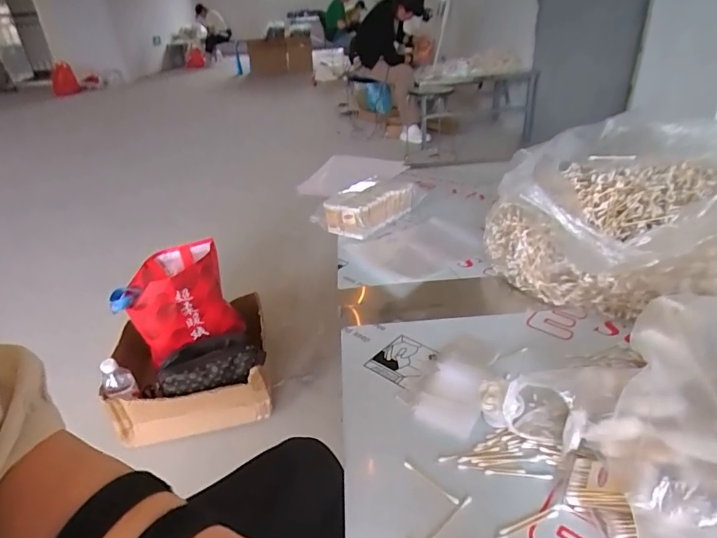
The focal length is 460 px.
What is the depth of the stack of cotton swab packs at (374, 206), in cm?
108.8
